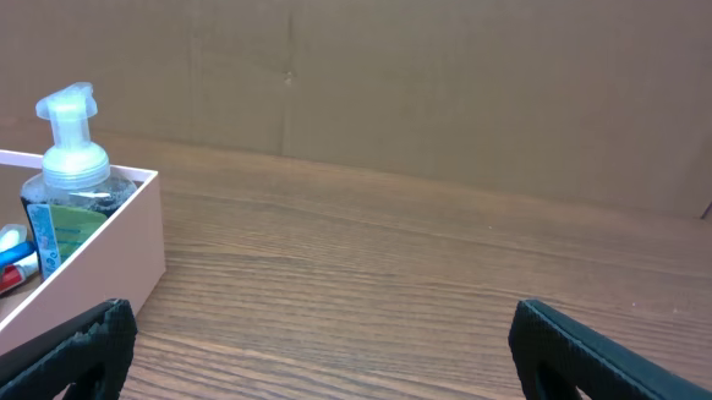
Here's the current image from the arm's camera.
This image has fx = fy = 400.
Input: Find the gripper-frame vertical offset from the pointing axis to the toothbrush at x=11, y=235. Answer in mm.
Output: Down: 112 mm.
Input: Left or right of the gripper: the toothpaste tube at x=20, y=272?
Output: Left.
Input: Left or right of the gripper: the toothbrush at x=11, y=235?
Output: Left.
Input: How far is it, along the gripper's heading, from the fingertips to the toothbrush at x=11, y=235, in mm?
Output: 210 mm.
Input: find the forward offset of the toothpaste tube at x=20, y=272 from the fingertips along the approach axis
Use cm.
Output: 18.5 cm.
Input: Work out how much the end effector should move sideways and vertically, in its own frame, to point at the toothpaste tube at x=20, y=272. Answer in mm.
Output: Left: 242 mm; down: 131 mm.
